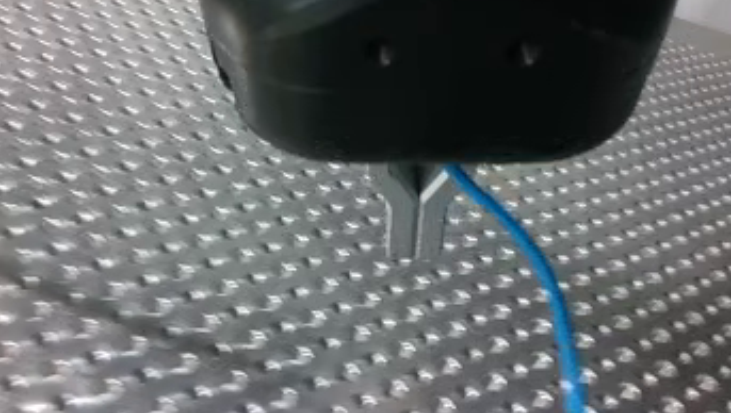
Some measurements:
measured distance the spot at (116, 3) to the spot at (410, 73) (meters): 0.400
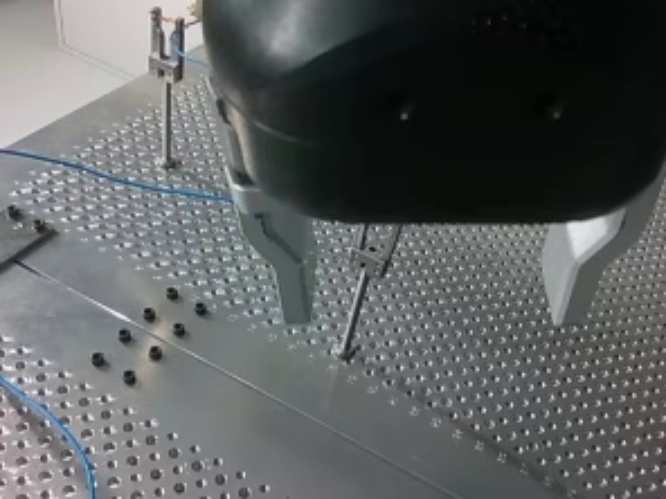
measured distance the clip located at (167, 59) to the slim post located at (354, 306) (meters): 0.305
